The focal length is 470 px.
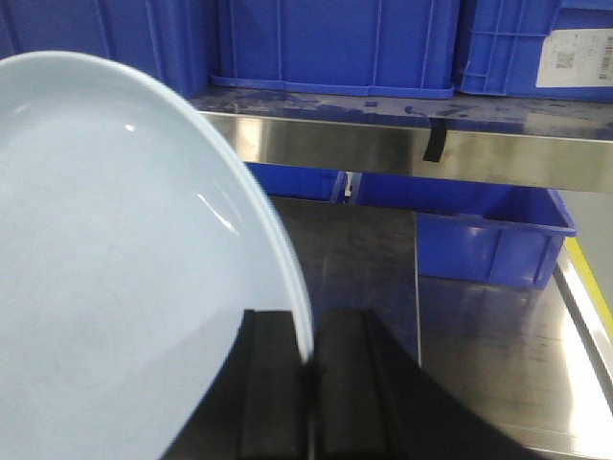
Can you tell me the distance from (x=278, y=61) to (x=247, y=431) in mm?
655

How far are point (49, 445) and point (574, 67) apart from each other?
2.385 feet

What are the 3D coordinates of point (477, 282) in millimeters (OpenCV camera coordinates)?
(399, 155, 1106)

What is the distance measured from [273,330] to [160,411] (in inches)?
2.70

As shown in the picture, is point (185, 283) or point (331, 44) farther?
point (331, 44)

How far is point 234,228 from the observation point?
14.0cm

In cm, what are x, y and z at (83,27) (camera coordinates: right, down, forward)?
(-27.0, -23.0, 58.2)

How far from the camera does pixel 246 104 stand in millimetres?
609

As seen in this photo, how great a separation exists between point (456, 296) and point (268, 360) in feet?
3.448

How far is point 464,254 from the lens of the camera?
106.5 centimetres

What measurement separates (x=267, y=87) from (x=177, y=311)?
0.593 m

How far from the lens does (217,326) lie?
14.3 cm

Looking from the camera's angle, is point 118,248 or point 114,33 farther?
point 114,33

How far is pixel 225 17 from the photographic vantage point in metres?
0.652

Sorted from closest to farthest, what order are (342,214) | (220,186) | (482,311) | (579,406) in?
(220,186)
(342,214)
(579,406)
(482,311)

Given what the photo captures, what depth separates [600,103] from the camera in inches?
26.30

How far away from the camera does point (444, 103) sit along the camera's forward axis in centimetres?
64.7

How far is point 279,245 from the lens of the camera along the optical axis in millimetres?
116

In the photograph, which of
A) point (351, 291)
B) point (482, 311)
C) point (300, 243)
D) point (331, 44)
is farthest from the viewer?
point (482, 311)

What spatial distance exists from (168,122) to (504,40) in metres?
0.628

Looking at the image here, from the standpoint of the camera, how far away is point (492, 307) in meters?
1.061

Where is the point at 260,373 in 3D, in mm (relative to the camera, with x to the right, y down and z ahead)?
(-9, 30, 90)

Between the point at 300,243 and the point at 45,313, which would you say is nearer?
the point at 45,313
